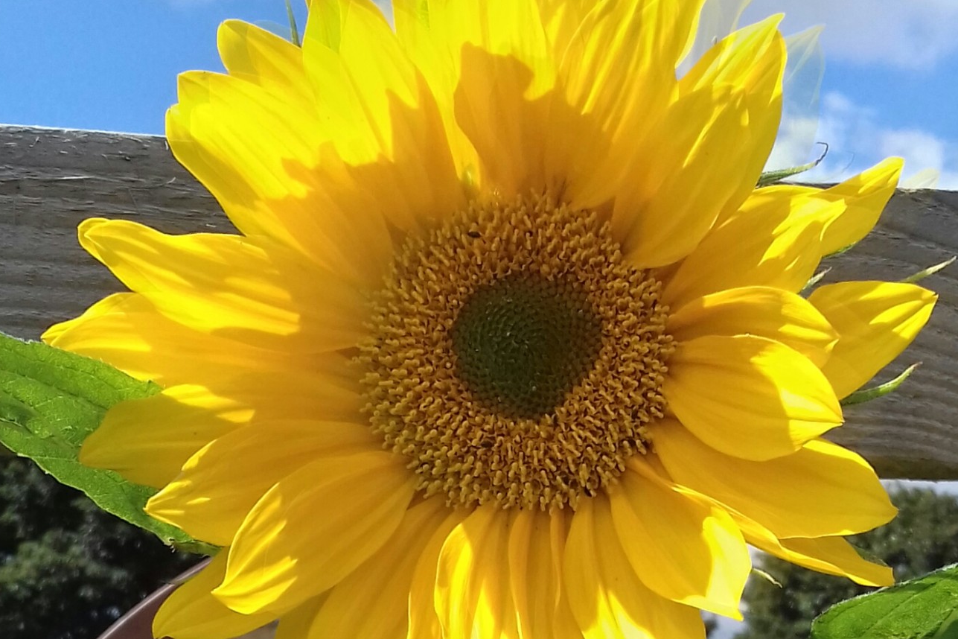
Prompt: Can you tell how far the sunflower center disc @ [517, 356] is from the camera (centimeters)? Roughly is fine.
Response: 55

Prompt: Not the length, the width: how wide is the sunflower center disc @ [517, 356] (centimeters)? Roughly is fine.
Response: 7

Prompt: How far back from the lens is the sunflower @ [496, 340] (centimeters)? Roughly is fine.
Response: 55

